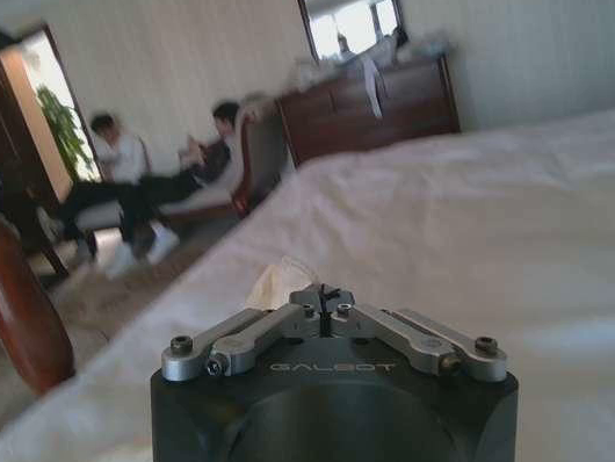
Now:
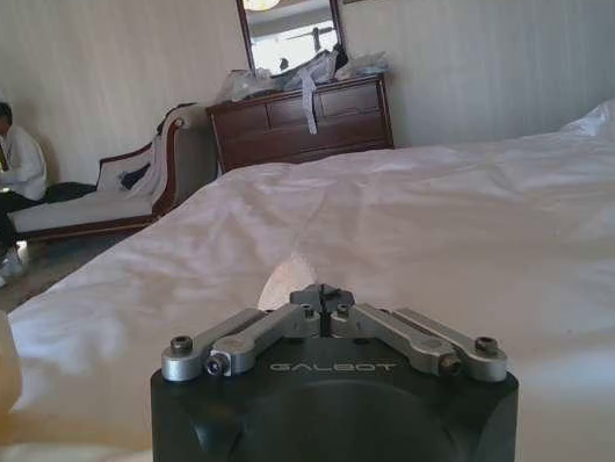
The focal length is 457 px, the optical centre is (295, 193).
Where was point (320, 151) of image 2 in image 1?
[386, 130]
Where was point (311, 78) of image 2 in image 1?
[373, 63]
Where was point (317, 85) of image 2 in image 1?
[379, 69]
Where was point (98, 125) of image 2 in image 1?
[175, 120]
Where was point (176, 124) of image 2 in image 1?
[249, 119]
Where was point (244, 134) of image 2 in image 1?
[311, 120]
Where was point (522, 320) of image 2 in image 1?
[552, 296]
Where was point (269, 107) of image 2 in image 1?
[334, 93]
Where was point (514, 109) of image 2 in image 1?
[586, 75]
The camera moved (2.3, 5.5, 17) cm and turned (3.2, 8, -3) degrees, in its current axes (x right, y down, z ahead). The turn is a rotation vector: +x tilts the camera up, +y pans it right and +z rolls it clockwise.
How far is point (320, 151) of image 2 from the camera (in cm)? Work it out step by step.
Match in image 1: (386, 130)
Lens distortion: small
Without the rotation = (386, 130) rotated by (-3.2, -8, 3) degrees = (323, 160)
Parallax in y = 160 − 151 = 9 px, too small to triangulate
Depth by eye ≈ 289.8 cm
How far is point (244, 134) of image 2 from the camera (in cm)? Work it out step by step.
Match in image 1: (311, 120)
Lens distortion: small
Without the rotation = (311, 120) rotated by (-3.2, -8, 3) degrees = (250, 145)
Parallax in y = 145 − 134 = 11 px
Pixels from centre = 145 − 193 = -48 px
Depth = (focal length × move down − pixels from centre × move ahead) ÷ parallax = (457 × 5.5 − (-48) × 17) ÷ 11 = (2513.5 − (-816)) ÷ 11 = 3329.5 ÷ 11 = 302.7 cm
